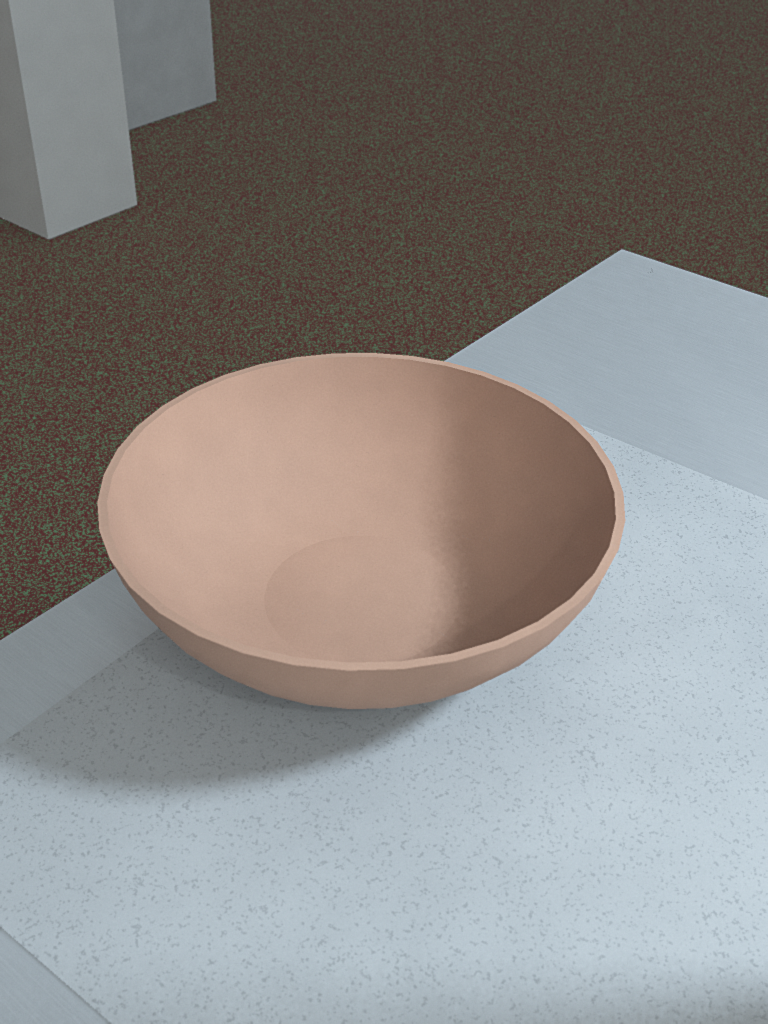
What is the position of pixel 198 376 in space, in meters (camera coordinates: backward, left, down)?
(-1.742, 0.276, -0.202)

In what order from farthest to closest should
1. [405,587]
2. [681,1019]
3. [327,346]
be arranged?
[327,346] > [405,587] > [681,1019]

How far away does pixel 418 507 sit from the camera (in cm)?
45.4

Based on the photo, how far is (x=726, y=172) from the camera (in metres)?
2.420

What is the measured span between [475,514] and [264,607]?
0.089 m

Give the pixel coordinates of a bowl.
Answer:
(361,526)

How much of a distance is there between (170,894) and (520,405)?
0.215 m

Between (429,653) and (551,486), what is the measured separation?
79mm

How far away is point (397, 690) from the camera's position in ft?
1.085

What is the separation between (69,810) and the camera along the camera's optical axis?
0.348 metres

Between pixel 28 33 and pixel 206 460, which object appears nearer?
pixel 206 460

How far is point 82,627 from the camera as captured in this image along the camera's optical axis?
0.411 metres

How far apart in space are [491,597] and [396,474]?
70 mm

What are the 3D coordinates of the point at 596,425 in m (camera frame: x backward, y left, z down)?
(-0.519, -0.094, -0.038)

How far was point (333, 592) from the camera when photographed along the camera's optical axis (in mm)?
421

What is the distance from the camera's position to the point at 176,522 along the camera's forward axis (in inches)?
16.55

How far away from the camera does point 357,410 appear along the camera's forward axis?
0.462 meters

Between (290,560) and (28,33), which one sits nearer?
(290,560)
